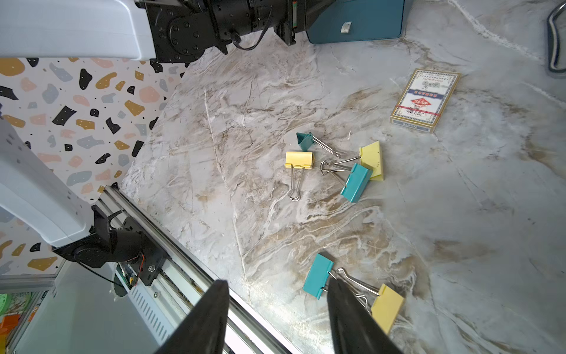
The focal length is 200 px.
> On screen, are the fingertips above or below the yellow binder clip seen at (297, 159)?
Below.
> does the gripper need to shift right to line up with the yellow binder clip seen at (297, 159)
Yes.
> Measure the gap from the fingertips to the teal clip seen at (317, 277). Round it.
~8 in.
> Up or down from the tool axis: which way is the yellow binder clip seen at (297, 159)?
Down.
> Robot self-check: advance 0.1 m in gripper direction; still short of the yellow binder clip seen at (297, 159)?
Yes.
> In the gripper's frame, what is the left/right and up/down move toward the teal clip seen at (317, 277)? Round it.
Right: 2 in / down: 6 in.
